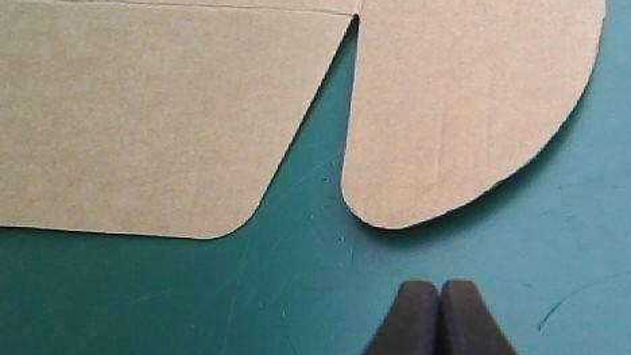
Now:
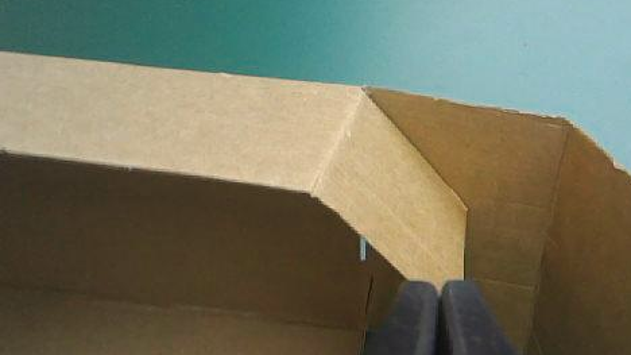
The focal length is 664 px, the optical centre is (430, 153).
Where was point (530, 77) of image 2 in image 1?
out of view
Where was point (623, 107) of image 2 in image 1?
out of view
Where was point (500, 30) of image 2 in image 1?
out of view
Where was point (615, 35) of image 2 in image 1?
out of view
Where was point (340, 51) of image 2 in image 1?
out of view
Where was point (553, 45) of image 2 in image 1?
out of view
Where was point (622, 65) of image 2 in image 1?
out of view
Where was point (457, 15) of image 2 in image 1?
out of view
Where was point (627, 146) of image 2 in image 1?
out of view
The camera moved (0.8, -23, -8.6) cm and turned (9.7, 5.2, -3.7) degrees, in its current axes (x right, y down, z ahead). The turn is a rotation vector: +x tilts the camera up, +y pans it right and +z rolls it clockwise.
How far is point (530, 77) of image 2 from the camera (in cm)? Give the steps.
Same point in image 1: out of view, so can't triangulate
Estimated depth ~ 54.9 cm
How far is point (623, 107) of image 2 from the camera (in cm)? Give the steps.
Same point in image 1: out of view, so can't triangulate
Estimated depth ~ 53.2 cm
